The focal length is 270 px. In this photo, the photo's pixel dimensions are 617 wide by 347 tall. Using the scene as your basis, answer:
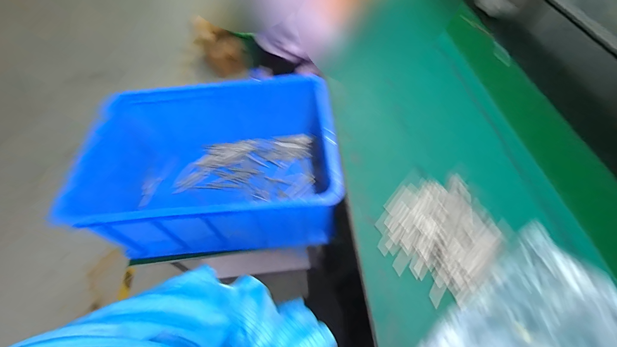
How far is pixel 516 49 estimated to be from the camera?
1.25 m

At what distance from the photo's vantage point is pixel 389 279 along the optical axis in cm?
44.7

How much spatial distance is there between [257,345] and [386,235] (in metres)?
0.27

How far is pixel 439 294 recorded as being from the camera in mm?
428

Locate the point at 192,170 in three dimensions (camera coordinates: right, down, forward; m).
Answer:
(-0.385, -0.010, 0.898)

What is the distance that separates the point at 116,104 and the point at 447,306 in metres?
0.91

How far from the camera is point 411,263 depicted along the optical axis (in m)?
0.46

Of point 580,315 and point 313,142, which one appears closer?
point 580,315

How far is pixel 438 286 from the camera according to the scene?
1.427 feet

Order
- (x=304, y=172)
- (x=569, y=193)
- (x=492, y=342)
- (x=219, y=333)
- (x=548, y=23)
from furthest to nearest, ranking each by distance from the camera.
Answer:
1. (x=548, y=23)
2. (x=304, y=172)
3. (x=569, y=193)
4. (x=492, y=342)
5. (x=219, y=333)

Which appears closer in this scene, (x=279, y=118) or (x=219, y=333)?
(x=219, y=333)

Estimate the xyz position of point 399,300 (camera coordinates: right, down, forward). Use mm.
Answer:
(143, 199, 427)

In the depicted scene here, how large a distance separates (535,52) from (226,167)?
4.614ft

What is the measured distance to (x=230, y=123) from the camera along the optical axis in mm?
915

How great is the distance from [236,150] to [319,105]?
0.38 meters

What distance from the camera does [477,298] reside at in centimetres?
41.8

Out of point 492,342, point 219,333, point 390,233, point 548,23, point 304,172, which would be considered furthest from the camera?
point 548,23

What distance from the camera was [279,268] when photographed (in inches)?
44.67

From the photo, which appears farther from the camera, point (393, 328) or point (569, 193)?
point (569, 193)

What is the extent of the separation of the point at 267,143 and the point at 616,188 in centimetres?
85.6

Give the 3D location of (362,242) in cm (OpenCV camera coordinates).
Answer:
(9.6, 12.1, 47.7)

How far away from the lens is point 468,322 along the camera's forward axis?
0.40m

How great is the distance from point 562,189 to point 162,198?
1028mm
